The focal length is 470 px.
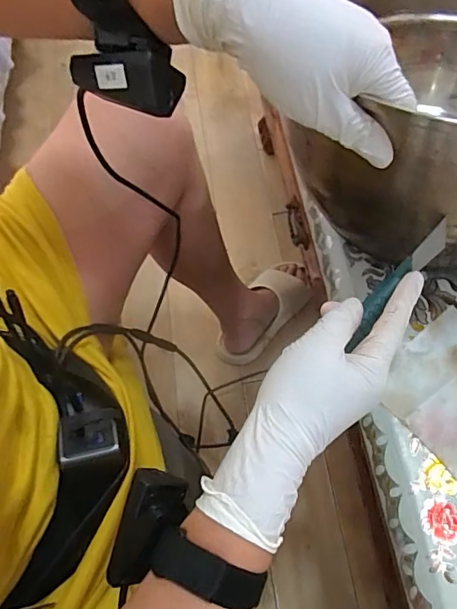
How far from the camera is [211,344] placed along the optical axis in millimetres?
916

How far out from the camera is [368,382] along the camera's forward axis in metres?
0.28

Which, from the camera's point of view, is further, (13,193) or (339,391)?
(13,193)

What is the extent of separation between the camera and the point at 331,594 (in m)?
0.65

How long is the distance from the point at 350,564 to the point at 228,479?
55.0 cm

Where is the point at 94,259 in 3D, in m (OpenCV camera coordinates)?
(-0.128, -0.037, 0.536)

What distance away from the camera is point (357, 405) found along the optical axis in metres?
0.28

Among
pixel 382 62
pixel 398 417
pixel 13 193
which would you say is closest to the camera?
pixel 382 62

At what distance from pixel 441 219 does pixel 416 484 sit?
199 millimetres

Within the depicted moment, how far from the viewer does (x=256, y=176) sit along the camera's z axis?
46.55 inches

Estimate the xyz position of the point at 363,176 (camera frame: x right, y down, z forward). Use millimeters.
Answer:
(105, -89, 343)

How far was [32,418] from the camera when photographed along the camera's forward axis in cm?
39.4

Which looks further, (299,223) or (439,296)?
(299,223)

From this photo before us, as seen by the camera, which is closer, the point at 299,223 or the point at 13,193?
the point at 13,193

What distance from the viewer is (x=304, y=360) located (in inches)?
11.09

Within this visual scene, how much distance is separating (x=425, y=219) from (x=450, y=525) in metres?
0.23

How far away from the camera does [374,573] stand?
2.115 ft

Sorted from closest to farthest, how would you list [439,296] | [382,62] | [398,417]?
[382,62], [398,417], [439,296]

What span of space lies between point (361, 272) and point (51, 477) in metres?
0.32

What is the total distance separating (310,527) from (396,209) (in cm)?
57.8

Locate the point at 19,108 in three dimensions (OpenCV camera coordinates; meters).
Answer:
(-0.467, -0.445, 1.320)

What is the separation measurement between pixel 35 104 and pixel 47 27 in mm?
1069

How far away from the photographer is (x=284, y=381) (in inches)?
10.85
